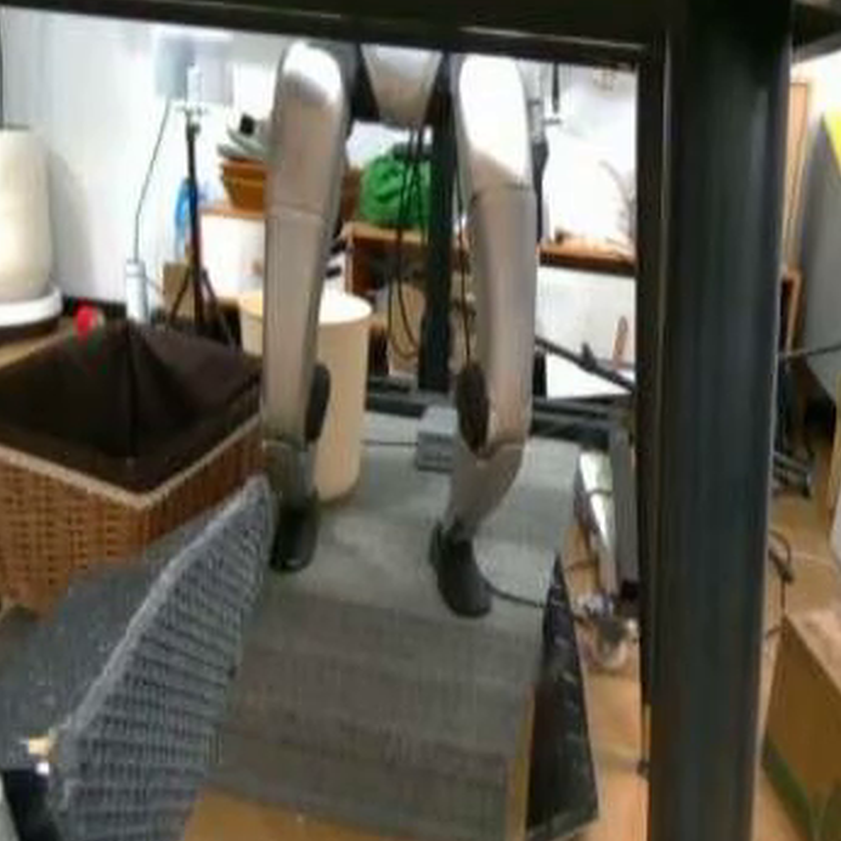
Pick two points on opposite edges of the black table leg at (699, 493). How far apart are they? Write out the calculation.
True span ≈ 4.4 cm
Opposite edges: (658, 492), (767, 497)
Span in the image = √((767 − 658)² + (497 − 492)²) = 109 px
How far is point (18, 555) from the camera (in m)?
1.059
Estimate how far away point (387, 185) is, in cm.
220.0
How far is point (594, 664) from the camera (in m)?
1.331
